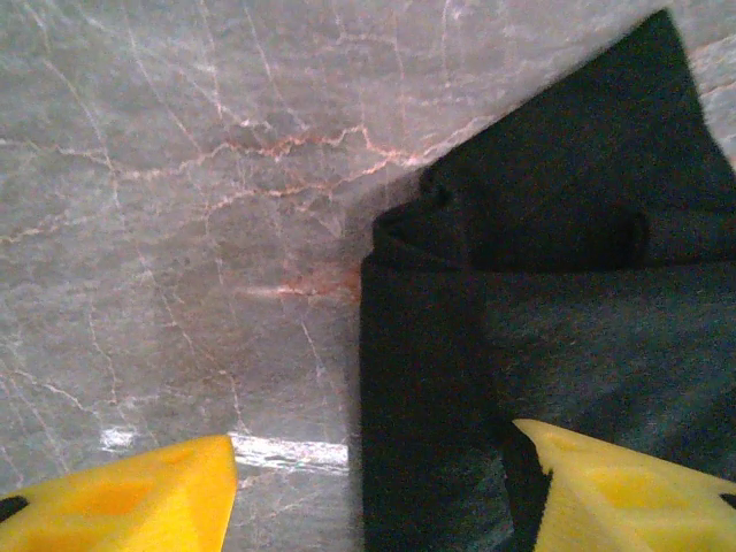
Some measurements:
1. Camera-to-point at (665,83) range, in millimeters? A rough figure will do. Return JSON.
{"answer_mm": 109}
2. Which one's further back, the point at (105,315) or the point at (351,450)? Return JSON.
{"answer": "point at (351,450)"}
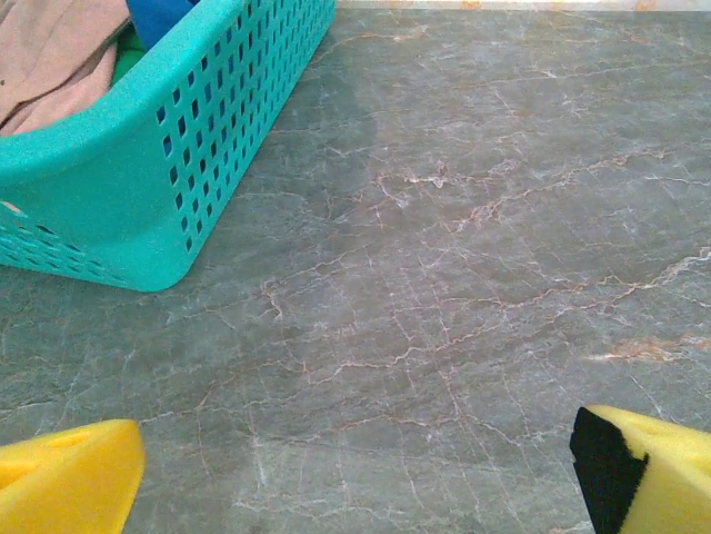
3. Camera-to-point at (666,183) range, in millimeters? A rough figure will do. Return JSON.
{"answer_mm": 227}
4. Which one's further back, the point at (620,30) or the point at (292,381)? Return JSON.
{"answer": "point at (620,30)"}
